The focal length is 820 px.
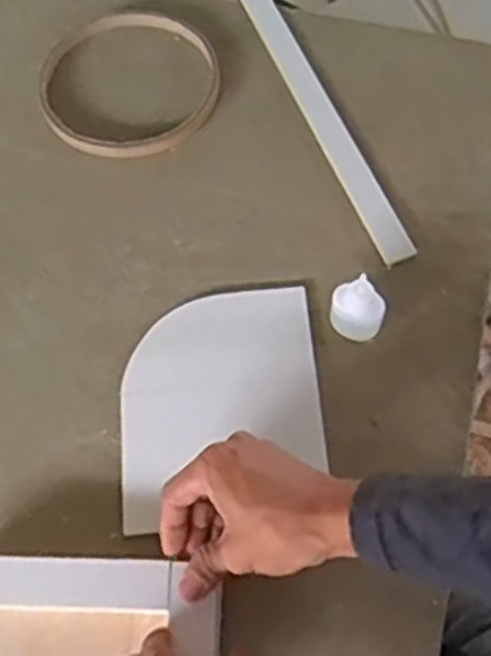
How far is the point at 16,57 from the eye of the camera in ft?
2.479

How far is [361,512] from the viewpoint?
483 mm

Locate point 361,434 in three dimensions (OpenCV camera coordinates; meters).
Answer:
(0.086, 0.078, 0.624)

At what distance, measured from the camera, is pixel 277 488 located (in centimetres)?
50.9

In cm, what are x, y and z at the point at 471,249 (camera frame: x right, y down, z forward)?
(18.5, -6.5, 66.9)

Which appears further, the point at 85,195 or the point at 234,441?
the point at 85,195

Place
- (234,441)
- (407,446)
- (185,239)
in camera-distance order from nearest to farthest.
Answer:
1. (234,441)
2. (407,446)
3. (185,239)

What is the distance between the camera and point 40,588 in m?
0.565

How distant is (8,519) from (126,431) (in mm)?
102

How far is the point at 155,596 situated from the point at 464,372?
27.7cm

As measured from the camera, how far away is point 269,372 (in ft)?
2.113

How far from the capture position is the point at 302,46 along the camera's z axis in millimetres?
753

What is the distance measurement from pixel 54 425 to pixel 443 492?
0.302m

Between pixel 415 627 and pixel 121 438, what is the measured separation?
24.3cm

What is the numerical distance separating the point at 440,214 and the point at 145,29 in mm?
328

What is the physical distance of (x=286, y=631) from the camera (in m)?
0.574

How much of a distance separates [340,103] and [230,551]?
410 millimetres

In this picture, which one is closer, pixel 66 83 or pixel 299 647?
pixel 299 647

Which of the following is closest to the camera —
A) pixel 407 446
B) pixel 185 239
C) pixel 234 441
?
pixel 234 441

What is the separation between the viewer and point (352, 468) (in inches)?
24.17

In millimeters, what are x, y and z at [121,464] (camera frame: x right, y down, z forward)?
(-91, 99, 617)

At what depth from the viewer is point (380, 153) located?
70.6 cm

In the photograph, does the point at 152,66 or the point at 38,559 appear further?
the point at 152,66
